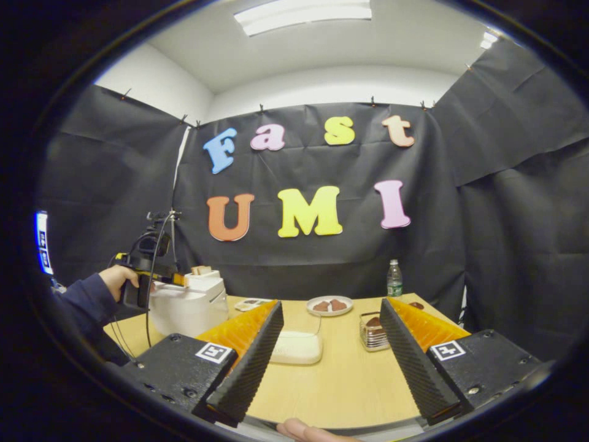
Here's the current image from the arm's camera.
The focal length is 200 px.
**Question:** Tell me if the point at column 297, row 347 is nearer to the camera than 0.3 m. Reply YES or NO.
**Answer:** NO

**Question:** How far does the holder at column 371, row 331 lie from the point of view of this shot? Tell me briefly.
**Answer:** Depth: 0.390 m.

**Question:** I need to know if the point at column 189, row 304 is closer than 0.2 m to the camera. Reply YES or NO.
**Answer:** NO

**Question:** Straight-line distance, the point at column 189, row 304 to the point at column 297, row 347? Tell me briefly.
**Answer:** About 0.305 m apart.

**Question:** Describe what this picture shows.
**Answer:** A wide-angle view past two gripper jaws shows a light wooden table with a plate, a bottle and a white appliance on it, a person's hand holding a black device on the left, and colorful letters spelling "Fast UMI" on a black cloth backdrop.

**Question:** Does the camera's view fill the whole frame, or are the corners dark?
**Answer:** The corners are dark, because the wide, rounded view is surrounded by a black border.

